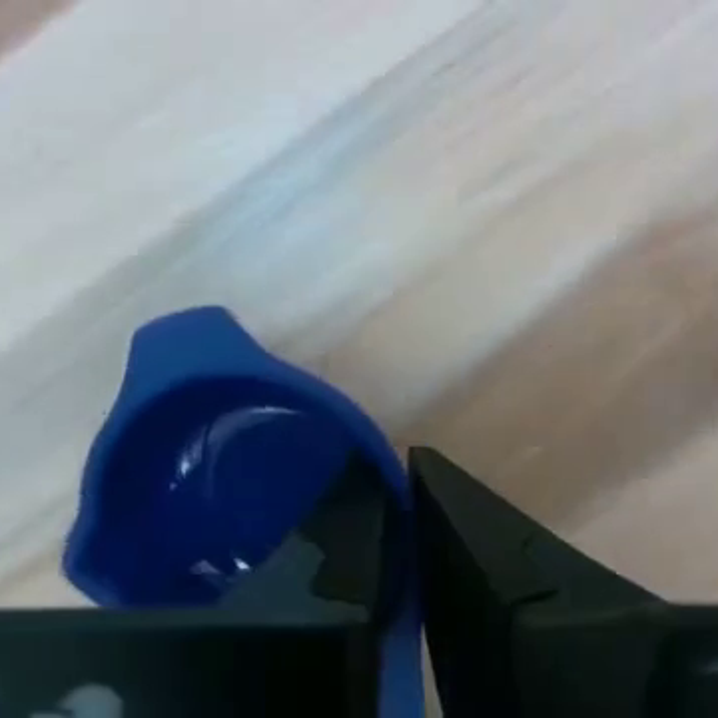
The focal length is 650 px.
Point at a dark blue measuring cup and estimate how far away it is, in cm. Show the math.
Location: (230, 439)
Edges: (78, 509), (335, 390)
Size in the image = √((335 - 78)² + (509 - 390)²) = 283 px
True size ≈ 5.1 cm
Distance from the camera = focal length × true size / size in the image = 650 × 5.1 / 283 = 11.7 cm
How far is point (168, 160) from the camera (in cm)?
11.7
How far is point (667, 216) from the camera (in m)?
0.114
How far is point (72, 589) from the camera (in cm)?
12.2
